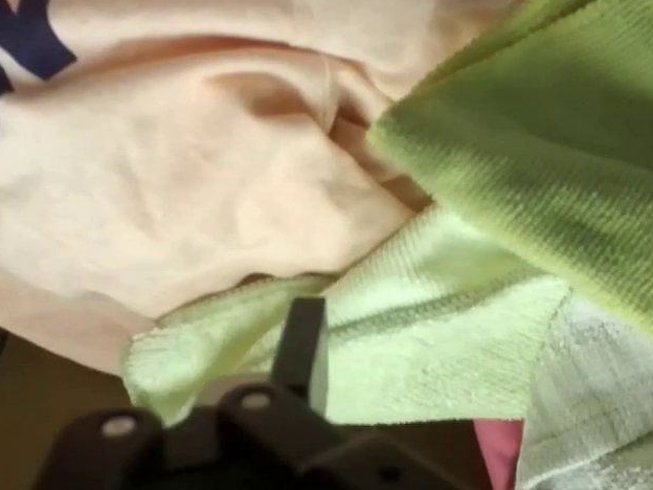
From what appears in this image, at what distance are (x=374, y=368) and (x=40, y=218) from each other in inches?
4.53

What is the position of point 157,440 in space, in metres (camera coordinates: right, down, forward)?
(-0.023, 0.027, 0.110)

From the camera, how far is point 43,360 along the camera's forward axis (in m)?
0.368

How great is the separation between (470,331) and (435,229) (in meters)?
0.040

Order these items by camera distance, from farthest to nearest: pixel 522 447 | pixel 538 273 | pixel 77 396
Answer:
1. pixel 77 396
2. pixel 522 447
3. pixel 538 273

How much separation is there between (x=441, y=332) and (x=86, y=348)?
0.154m

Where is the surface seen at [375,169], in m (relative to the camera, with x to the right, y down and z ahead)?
(0.015, -0.023, 0.228)

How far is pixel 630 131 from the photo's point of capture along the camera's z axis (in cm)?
19.8

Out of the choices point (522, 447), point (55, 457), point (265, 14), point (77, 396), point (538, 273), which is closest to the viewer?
point (55, 457)

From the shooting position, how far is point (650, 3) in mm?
188

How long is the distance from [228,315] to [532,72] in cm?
12.9

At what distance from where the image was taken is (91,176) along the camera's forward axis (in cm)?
22.0

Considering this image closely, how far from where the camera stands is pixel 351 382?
0.266 metres

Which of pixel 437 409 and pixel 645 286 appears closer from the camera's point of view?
pixel 645 286

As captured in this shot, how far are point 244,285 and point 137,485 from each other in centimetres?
16.4

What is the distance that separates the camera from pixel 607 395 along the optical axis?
0.262 meters

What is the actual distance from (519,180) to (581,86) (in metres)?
0.041

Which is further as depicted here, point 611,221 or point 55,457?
point 611,221

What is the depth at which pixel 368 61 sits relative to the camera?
0.701 ft

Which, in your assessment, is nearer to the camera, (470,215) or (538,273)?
(470,215)

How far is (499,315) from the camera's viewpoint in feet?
0.790

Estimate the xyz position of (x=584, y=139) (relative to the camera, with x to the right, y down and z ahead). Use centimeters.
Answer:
(6.8, -2.8, 19.8)

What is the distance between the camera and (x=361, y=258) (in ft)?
0.793
